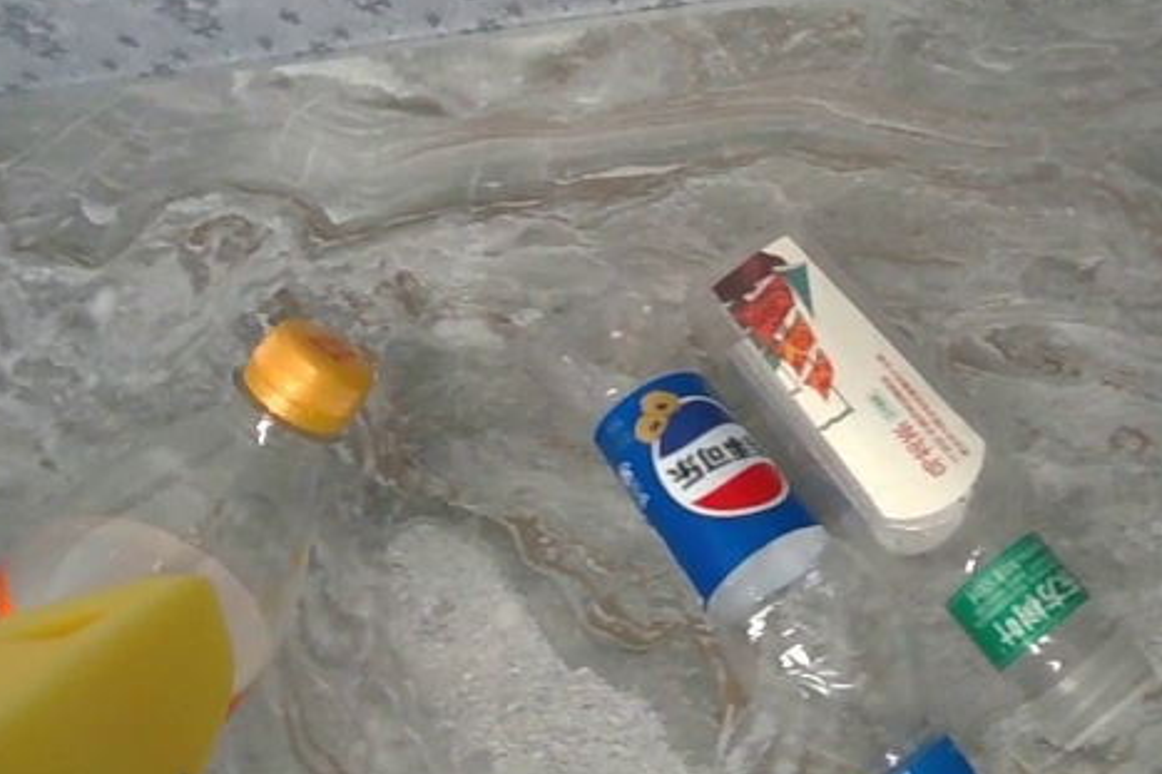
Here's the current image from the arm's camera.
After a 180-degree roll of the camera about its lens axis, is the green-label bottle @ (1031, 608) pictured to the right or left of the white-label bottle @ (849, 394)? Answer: Left.
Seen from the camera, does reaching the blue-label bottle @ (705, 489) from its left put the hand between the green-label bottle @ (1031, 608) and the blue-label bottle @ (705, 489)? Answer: No.
